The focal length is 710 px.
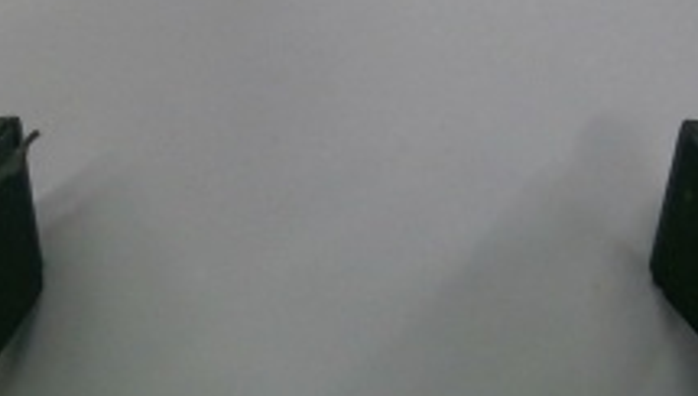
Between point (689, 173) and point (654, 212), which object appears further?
point (654, 212)

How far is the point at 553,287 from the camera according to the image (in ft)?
0.333

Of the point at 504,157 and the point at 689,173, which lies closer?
the point at 689,173

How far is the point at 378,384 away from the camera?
0.095 m

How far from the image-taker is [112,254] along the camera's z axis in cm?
9.8

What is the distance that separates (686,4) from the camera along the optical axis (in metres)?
0.121

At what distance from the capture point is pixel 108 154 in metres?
0.103

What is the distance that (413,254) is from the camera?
0.102 m

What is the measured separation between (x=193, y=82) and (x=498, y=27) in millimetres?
51

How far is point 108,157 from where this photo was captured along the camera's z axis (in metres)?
0.103

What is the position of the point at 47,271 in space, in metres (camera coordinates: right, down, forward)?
(-0.042, 0.010, 0.097)

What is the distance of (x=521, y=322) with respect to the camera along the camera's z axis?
9.9cm

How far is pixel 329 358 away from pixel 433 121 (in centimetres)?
3.9

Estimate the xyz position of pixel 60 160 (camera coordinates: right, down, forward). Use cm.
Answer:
(-4.3, -0.6, 10.2)

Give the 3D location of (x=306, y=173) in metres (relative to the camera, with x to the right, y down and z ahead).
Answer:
(-0.006, -0.004, 0.105)

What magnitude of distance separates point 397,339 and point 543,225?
0.090 feet

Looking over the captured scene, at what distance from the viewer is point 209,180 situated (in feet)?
0.338

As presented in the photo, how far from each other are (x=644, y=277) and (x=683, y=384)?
0.049 ft

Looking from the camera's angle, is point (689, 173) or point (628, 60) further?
point (628, 60)
